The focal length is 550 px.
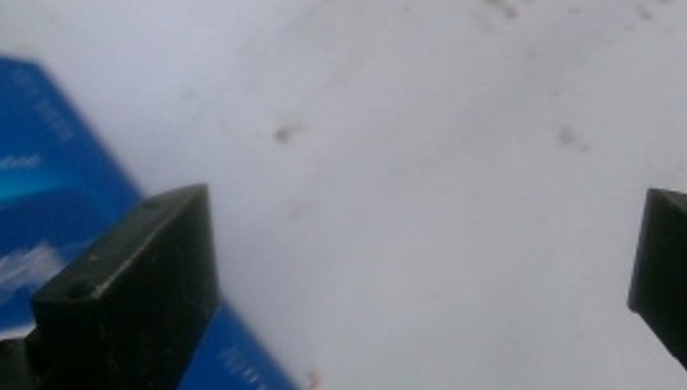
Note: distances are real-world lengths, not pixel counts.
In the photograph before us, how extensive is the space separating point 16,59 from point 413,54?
217 mm

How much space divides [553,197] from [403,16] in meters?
0.12

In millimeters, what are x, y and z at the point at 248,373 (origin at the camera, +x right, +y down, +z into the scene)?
(-49, 92, 287)

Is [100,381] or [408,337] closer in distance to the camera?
[100,381]

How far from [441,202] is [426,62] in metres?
0.07

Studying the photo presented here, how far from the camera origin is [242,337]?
30.3 cm

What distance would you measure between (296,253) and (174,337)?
0.700 ft

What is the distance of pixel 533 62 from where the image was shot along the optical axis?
263 mm

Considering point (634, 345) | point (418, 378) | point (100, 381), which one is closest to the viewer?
point (100, 381)

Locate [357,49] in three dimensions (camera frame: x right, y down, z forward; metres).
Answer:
(0.007, -0.074, 0.281)

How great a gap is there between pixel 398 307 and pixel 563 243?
9.1 cm

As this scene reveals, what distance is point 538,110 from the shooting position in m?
0.27

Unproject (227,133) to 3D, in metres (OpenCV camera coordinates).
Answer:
(-0.062, -0.033, 0.303)

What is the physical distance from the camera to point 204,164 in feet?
1.01

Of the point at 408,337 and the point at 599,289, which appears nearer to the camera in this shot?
the point at 599,289

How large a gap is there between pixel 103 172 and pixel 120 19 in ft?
0.28

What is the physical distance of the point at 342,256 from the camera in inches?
11.68

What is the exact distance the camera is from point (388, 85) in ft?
0.92

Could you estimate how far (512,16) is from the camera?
262 millimetres

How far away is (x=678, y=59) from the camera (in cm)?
24.8

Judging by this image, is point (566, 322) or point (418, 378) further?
point (418, 378)

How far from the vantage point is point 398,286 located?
0.29 m

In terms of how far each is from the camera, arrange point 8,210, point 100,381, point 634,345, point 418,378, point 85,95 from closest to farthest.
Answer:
1. point 100,381
2. point 8,210
3. point 634,345
4. point 418,378
5. point 85,95
